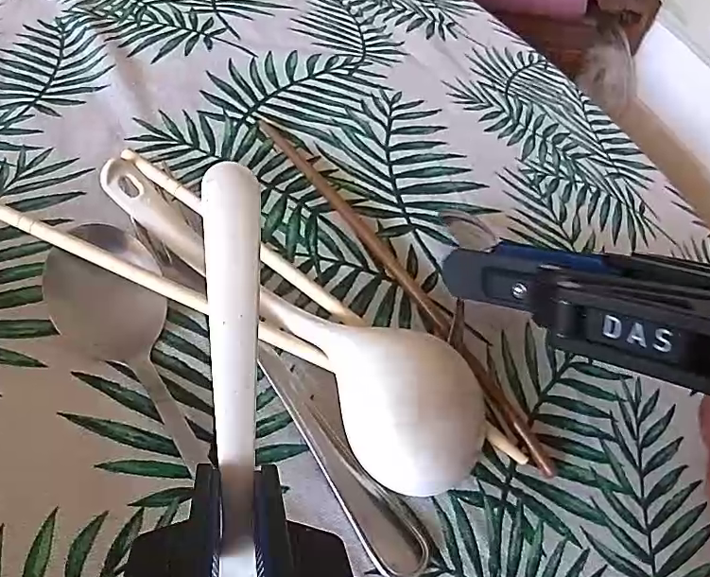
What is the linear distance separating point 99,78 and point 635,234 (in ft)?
1.056

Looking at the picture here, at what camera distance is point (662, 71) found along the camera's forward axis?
59.78 inches

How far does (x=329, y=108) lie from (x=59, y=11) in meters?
0.187

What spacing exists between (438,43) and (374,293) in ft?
0.844

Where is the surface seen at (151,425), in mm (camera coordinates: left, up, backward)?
(64, -43, -172)

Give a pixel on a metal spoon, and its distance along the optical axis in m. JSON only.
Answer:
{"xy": [101, 301], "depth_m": 0.193}

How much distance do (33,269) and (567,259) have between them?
0.211 m

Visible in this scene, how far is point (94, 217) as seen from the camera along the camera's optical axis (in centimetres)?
21.4

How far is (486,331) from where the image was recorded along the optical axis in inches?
9.54

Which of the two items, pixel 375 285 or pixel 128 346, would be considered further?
pixel 375 285

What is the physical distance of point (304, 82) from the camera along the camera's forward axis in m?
0.317

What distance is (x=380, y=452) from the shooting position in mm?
179

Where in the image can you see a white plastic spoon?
(233,301)

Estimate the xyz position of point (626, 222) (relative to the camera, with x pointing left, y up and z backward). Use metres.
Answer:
(-0.172, 0.043, -0.336)

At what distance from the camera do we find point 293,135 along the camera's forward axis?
28.1cm

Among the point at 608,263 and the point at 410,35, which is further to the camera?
the point at 410,35

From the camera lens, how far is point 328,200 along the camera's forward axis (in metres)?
0.259

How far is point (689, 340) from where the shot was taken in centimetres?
13.5

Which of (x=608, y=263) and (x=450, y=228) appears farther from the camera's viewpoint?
(x=450, y=228)
